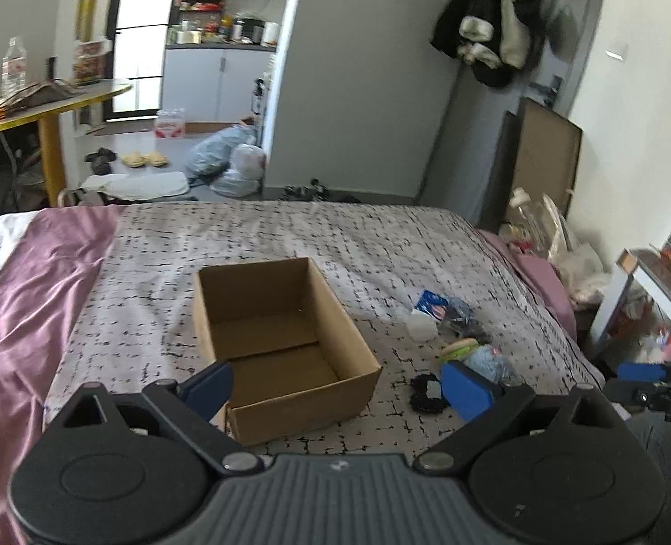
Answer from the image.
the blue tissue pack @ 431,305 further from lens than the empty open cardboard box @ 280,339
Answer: Yep.
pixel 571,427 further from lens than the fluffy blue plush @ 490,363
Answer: Nope.
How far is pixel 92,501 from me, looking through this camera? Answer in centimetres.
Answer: 3.7cm.
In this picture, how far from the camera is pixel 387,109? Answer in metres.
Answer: 1.589m.
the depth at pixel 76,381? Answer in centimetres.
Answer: 31.5cm.
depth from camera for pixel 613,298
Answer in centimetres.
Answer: 54.8cm.
